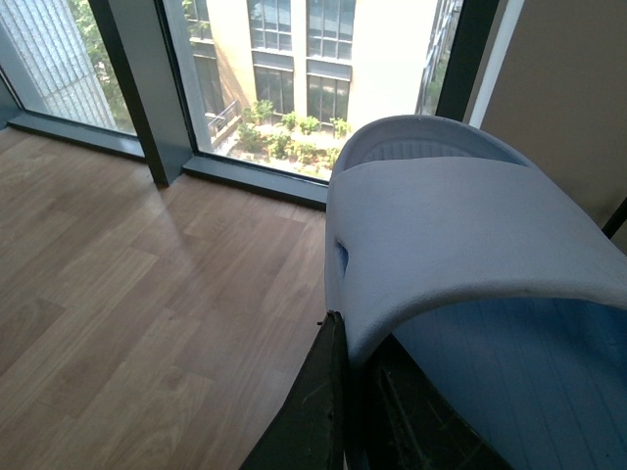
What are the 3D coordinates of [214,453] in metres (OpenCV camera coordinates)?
(-0.179, 0.388, 0.704)

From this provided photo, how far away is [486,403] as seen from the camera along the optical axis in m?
0.137

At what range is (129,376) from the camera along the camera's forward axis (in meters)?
0.818

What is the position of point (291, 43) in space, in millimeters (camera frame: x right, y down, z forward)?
(-57, -524, 1037)

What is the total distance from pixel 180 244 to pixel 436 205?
3.528 ft

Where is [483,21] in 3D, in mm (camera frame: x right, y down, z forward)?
(280, -360, 636)

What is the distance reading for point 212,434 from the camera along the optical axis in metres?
0.731

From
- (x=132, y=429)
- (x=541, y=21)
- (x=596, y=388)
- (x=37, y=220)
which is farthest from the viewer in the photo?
(x=37, y=220)

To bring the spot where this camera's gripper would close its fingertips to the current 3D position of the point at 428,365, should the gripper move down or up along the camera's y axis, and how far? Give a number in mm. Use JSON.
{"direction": "down", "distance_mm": 26}

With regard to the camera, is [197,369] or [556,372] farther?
[197,369]

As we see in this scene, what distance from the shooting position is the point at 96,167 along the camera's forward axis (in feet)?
4.525

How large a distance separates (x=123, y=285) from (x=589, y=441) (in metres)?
1.042

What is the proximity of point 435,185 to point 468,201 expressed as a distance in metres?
0.012

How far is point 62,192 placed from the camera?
1.289 metres

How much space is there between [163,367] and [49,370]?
245 mm

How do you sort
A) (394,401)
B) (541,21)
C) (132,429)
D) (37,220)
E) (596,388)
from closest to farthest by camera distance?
(394,401) → (596,388) → (541,21) → (132,429) → (37,220)

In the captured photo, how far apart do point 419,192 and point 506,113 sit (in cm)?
52.9

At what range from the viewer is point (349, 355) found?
79mm

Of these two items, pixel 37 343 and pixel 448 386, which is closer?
pixel 448 386

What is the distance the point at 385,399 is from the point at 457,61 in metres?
0.759

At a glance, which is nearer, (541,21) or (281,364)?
(541,21)

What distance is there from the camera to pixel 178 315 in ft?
3.041

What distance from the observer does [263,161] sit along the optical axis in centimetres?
139.8

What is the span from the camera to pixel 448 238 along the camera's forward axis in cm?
8.9

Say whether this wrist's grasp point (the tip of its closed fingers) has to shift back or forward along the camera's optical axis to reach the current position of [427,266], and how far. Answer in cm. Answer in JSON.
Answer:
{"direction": "back", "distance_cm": 2.1}

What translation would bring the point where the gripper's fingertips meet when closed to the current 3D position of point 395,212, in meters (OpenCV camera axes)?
(0.013, -0.029, 0.003)

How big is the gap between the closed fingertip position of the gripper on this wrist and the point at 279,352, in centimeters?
78.8
